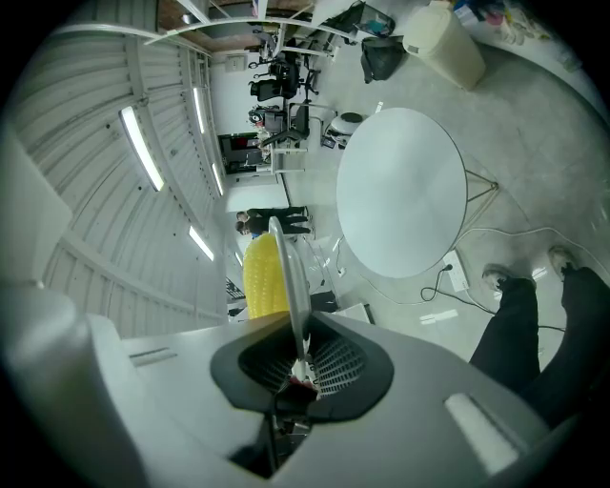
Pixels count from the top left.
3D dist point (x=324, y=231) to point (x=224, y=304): 3.82 metres
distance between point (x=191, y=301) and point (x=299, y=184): 3.64 metres
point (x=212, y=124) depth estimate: 3.27 metres
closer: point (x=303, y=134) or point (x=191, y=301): point (x=303, y=134)
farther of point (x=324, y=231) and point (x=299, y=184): point (x=299, y=184)
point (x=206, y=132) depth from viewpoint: 3.10 metres
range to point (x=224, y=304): 3.85 metres
